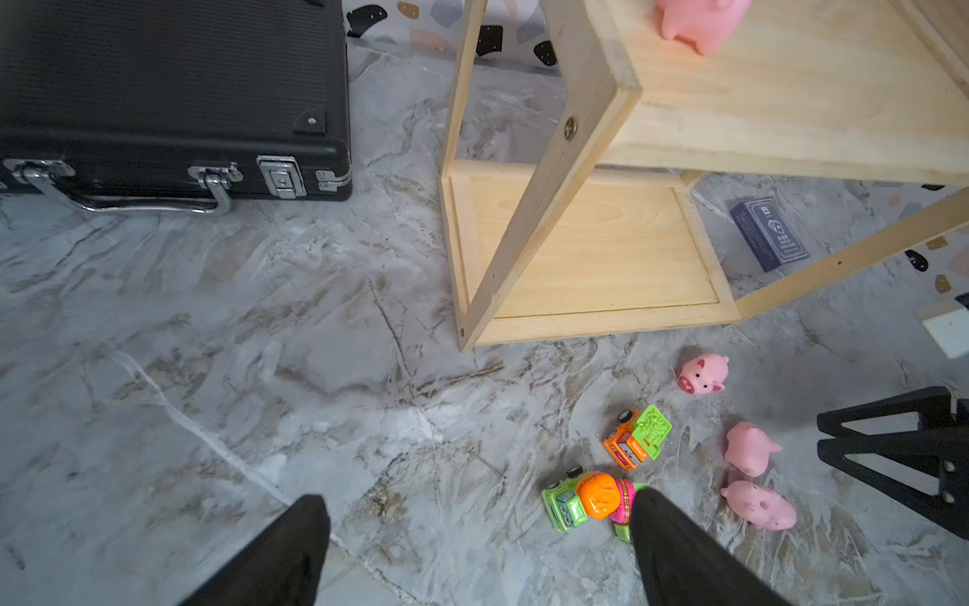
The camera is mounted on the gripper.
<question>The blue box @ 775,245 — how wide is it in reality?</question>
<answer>56 millimeters.</answer>
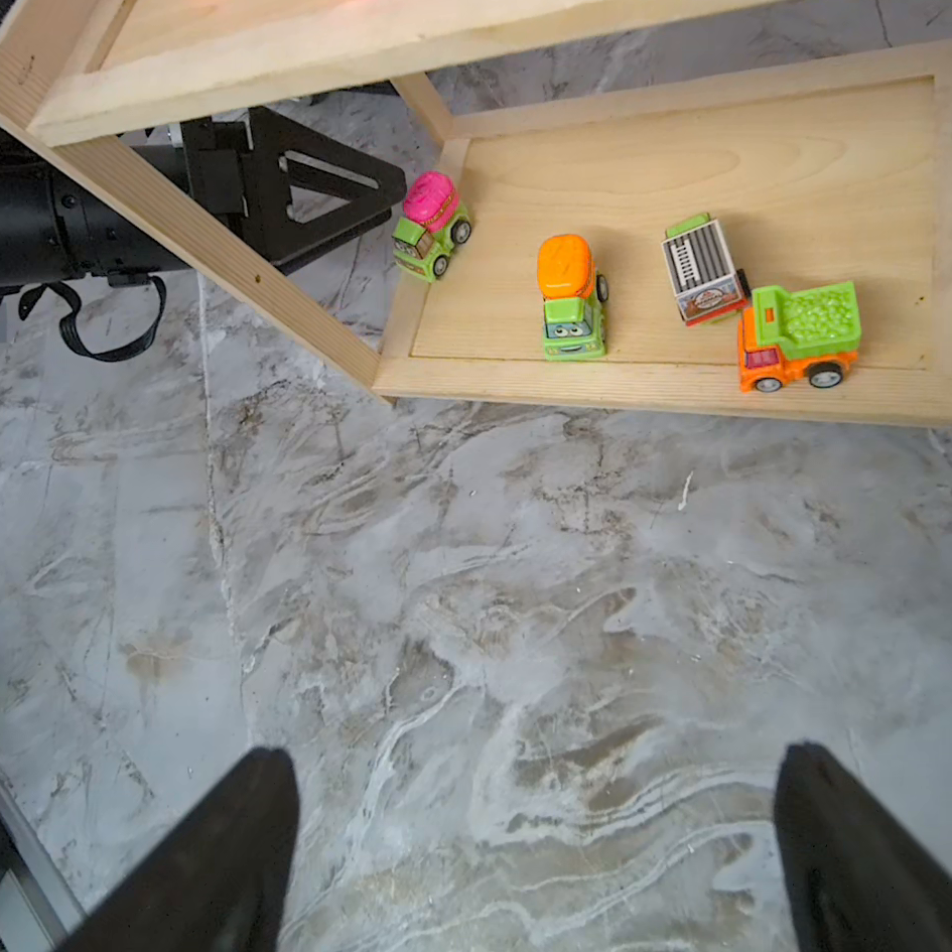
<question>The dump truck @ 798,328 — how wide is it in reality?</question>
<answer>44 millimeters.</answer>
